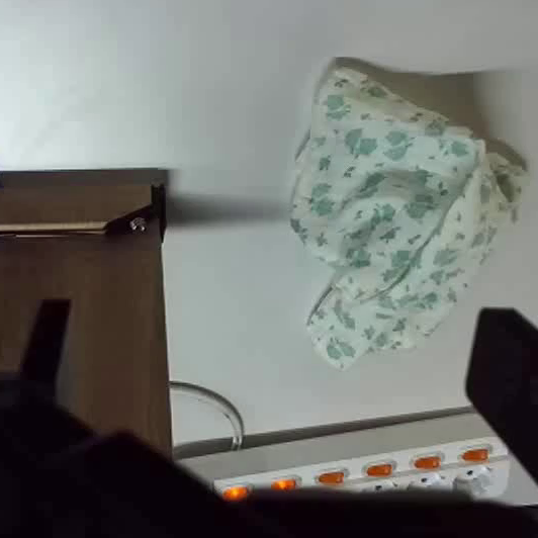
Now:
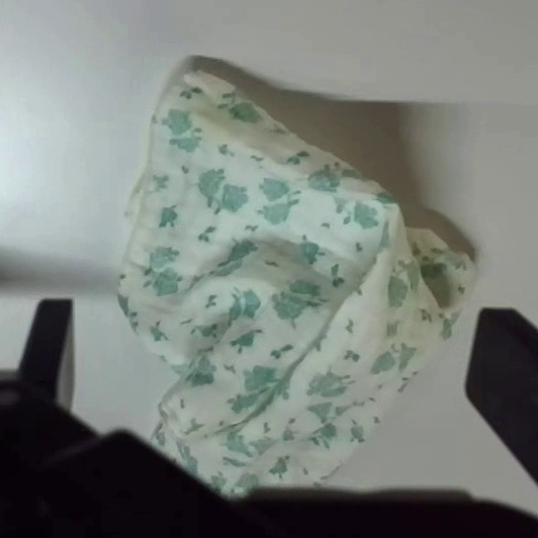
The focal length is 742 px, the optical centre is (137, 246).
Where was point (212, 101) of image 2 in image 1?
[355, 87]
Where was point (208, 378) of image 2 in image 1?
[366, 262]
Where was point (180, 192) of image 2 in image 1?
[332, 146]
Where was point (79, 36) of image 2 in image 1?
[261, 53]
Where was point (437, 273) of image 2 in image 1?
[504, 180]
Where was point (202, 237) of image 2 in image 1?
[346, 174]
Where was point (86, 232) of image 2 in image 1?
[265, 179]
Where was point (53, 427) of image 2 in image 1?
on the gripper
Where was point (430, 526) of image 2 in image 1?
on the gripper
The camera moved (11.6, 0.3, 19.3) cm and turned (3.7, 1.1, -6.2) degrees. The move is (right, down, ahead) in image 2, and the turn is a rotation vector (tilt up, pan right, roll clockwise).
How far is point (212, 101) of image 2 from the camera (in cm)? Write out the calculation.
Same point in image 1: (355, 87)
Lens distortion: small
With the camera's turn undone = (355, 87) rotated by (-3.7, -1.1, 6.2) degrees = (350, 160)
Parallax in x = 350 − 212 = 138 px
Pixels from centre = 350 − 137 = 213 px
Depth = (focal length × move right − pixels from centre × move ahead) ÷ parallax = (742 × 11.6 − 213 × 19.3) ÷ 138 = (8607.2 − 4110.9) ÷ 138 = 4496.3 ÷ 138 = 32.6 cm
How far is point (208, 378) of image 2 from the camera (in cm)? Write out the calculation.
Same point in image 1: (366, 262)
Lens distortion: small
With the camera's turn undone = (366, 262) rotated by (-3.7, -1.1, 6.2) degrees = (346, 334)
Parallax in x = 346 − 208 = 138 px
Pixels from centre = 346 − 137 = 209 px
Depth = (focal length × move right − pixels from centre × move ahead) ÷ parallax = (742 × 11.6 − 209 × 19.3) ÷ 138 = (8607.2 − 4033.7) ÷ 138 = 4573.5 ÷ 138 = 33.1 cm
